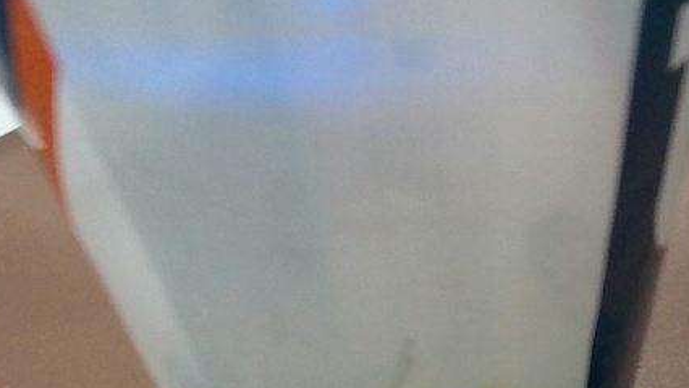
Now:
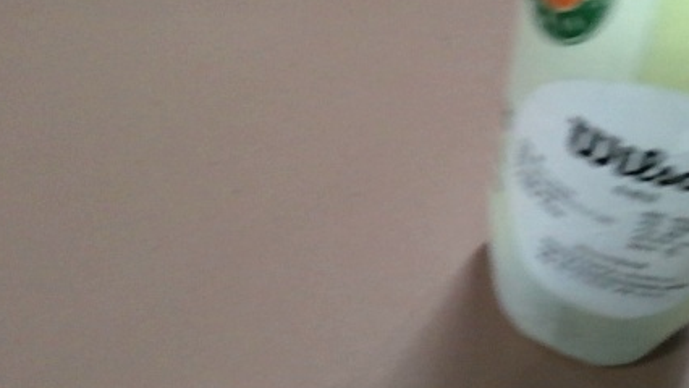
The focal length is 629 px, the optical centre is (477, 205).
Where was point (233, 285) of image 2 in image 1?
out of view
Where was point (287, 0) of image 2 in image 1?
hidden
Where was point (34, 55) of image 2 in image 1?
out of view
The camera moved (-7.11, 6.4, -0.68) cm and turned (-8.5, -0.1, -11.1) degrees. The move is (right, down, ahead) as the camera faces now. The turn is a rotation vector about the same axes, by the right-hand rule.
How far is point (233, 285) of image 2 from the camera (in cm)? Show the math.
Match in image 1: out of view, so can't triangulate
Estimated depth: about 19.9 cm
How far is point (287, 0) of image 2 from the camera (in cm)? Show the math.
Match in image 1: hidden, so can't triangulate
Estimated depth: about 30.5 cm
